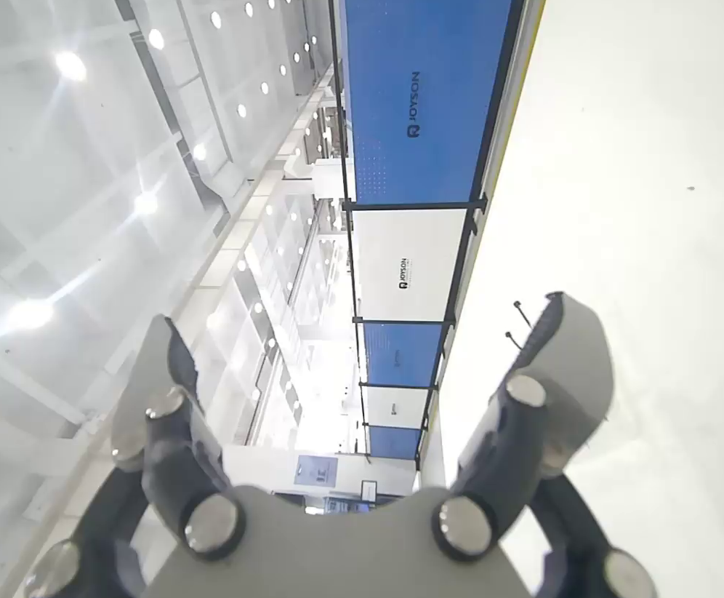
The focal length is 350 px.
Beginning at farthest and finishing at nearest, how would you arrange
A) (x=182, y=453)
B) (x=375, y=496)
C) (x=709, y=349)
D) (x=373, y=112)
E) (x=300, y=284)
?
(x=300, y=284)
(x=375, y=496)
(x=373, y=112)
(x=709, y=349)
(x=182, y=453)

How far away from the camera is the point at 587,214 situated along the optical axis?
261mm

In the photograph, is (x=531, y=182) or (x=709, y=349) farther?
(x=531, y=182)

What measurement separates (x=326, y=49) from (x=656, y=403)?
8.88 meters

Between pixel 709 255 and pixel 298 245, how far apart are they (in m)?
6.69

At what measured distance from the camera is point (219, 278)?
194.28 inches

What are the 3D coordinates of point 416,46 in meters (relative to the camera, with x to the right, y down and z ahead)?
(0.318, -1.433, 1.884)

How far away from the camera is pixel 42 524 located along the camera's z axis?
3534 millimetres

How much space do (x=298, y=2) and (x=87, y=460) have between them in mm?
8624

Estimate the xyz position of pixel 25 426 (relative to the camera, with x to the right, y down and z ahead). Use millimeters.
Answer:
(-3399, 1297, 3137)

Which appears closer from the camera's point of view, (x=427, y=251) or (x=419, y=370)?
(x=427, y=251)

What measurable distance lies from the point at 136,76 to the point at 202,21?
4.981 feet

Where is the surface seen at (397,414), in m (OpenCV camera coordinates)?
(0.538, 1.672, 4.751)

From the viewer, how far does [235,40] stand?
4.95 m

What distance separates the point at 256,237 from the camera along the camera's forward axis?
586.2 centimetres

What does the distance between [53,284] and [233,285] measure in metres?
2.57

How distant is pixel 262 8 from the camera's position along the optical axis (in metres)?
5.39

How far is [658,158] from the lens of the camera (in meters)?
0.19

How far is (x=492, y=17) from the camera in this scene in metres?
1.80

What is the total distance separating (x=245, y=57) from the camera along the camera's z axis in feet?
17.14

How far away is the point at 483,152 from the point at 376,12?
107.1cm

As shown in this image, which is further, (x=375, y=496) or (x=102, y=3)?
(x=375, y=496)

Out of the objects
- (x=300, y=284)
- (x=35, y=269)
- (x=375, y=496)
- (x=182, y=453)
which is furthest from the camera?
(x=300, y=284)
